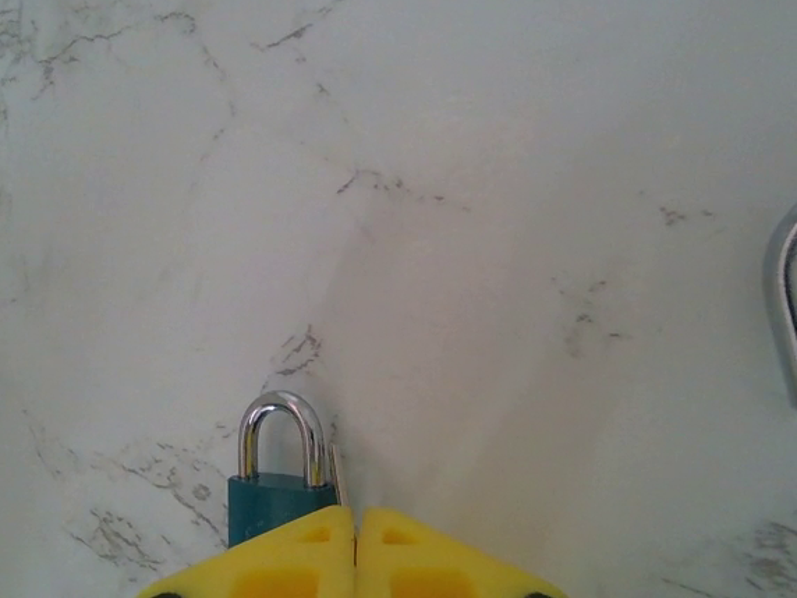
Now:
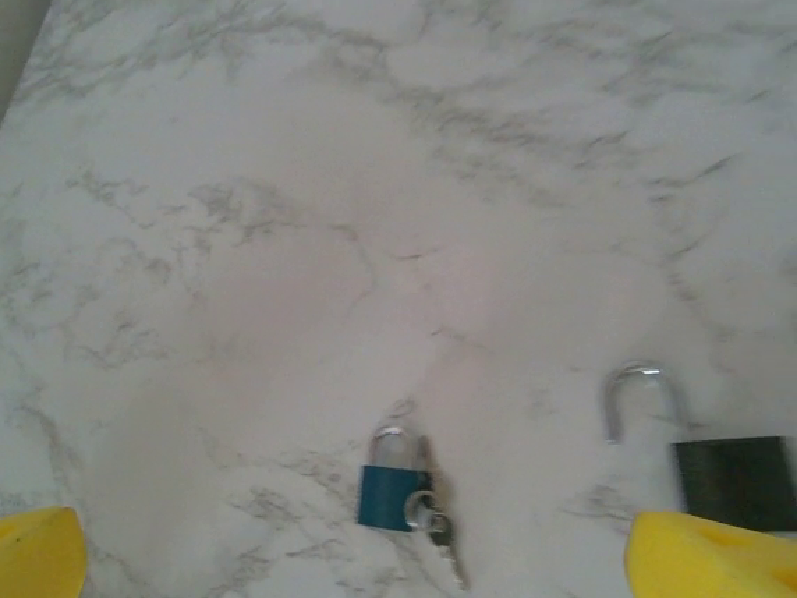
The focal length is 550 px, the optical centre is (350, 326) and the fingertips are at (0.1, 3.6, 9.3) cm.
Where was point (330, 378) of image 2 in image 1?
[179, 307]
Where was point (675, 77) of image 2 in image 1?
out of view
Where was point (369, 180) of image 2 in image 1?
out of view
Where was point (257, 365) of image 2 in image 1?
[80, 298]
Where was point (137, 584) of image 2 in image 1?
out of view
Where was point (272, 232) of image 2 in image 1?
[77, 58]
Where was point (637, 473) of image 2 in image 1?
out of view
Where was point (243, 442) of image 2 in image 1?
[76, 431]
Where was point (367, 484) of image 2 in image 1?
[234, 516]
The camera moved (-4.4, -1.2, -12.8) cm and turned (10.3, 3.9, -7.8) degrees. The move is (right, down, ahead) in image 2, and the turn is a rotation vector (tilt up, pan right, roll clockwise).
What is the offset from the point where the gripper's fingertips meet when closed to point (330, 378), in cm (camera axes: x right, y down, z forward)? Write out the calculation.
In image 1: (179, 307)
Lens distortion: small
With the camera's turn undone = (179, 307) rotated by (-10.3, -3.9, 7.8) degrees = (133, 380)
Disparity in x = 133 - 330 = -197 px
Pixels from centre = 133 - 350 = -217 px
Depth = (focal length · move right - pixels from centre · move ahead) / disparity = (550 · (-4.4) - (-217) · (-12.8)) / (-197) = (-2420 - 2777.6) / (-197) = -5197.6 / (-197) = 26.4 cm
Right of the camera = (x - centre x) · depth / focal length = (330 - 350) · 26.4 / 550 = -1.0 cm
Down from the camera = (y - centre y) · depth / focal length = (378 - 326) · 26.4 / 550 = 2.5 cm
Offset = (right, down, depth) - fingertips = (-1.0, 2.5, 26.4) - (0.1, 3.6, 9.3) = (-1.1, -1.1, 17.1) cm
If I closed now, would that point be between the fingertips? no
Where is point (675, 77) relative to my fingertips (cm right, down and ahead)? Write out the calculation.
In image 1: out of view, so can't triangulate
Depth ≈ 22.3 cm
Right of the camera ≈ 13.3 cm
Down from the camera ≈ -10.2 cm
Offset = (right, down, depth) - fingertips = (13.3, -10.2, 22.3) - (0.1, 3.6, 9.3) = (13.2, -13.8, 13.0) cm
If I closed now, would that point be between the fingertips? no
